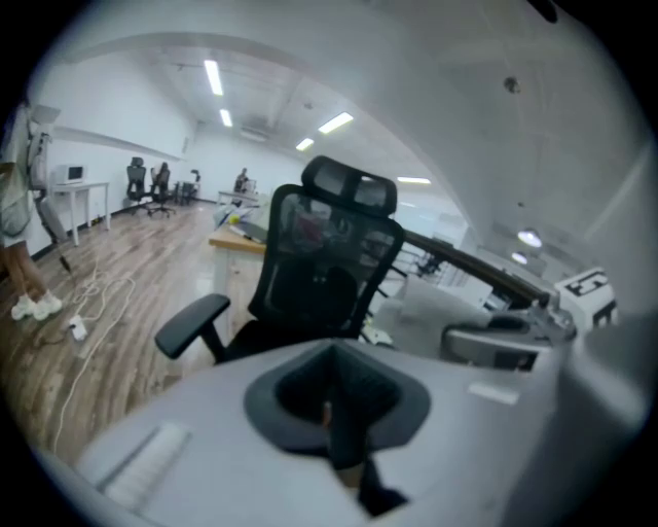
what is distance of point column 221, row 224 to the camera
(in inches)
Roughly 24.9 in.

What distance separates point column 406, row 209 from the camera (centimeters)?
Roughly 513.9 cm.

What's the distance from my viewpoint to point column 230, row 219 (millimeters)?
Roughly 658 mm.

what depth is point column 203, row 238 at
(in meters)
Roughly 2.093 m.

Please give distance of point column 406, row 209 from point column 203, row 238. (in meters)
Roughly 5.991 m.

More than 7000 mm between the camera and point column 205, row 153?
No.

